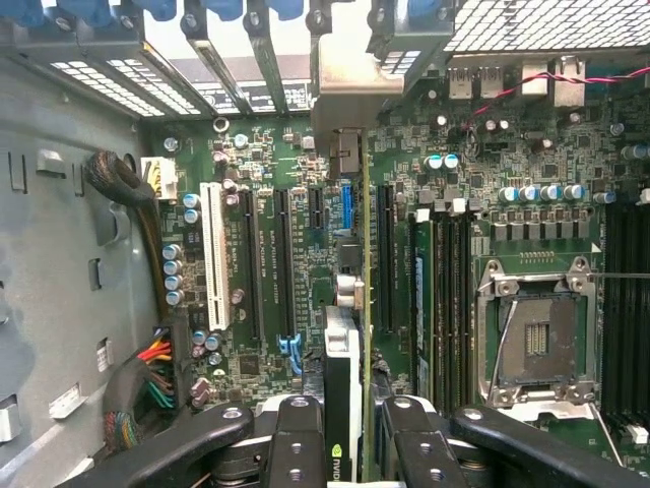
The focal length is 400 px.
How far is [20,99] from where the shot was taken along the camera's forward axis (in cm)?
14.1

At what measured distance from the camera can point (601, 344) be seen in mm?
255

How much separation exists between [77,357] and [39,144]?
88 millimetres

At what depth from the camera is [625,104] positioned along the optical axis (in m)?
0.242

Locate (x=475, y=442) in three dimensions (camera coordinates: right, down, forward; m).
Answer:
(0.036, 0.046, 0.094)

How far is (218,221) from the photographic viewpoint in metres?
0.232

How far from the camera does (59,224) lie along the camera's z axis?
16.0cm

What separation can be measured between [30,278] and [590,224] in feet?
0.961

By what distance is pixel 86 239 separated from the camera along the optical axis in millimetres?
179

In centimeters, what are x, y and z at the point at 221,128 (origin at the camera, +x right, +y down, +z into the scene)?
(-6.1, -7.1, 23.7)

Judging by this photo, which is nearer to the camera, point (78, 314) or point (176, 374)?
point (78, 314)

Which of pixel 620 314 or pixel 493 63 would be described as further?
pixel 620 314

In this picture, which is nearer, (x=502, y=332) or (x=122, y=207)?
(x=122, y=207)

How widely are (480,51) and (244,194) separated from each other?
0.482ft

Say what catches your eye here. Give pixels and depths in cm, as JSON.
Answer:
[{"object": "empty CPU socket", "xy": [532, 345], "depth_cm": 25.2}, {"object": "gpu", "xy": [344, 366], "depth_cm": 12.5}, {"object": "green motherboard", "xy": [489, 164], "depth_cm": 24.3}]

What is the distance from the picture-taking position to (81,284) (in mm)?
174

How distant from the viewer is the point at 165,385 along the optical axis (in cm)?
22.0

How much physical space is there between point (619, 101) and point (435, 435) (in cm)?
25.4
